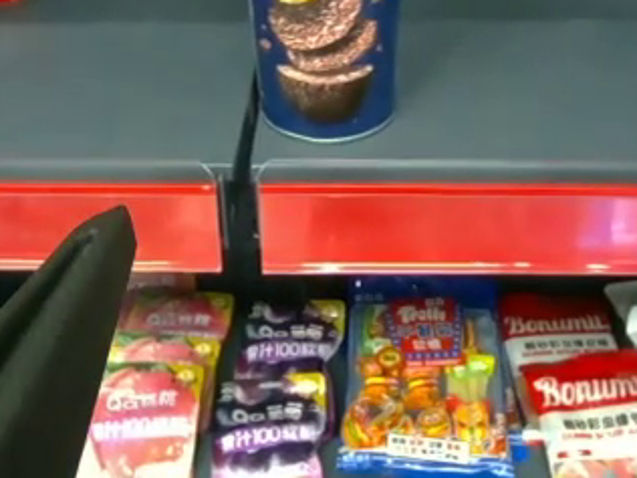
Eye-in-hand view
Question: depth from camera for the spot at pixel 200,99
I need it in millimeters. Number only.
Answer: 328

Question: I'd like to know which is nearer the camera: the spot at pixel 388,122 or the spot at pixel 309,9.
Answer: spot at pixel 309,9

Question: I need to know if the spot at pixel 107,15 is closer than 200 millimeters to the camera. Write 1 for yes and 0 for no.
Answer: 0

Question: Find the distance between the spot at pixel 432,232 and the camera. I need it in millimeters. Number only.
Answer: 283

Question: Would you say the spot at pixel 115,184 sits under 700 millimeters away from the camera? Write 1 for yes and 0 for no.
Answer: 1

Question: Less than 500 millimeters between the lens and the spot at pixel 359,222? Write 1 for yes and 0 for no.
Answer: 1

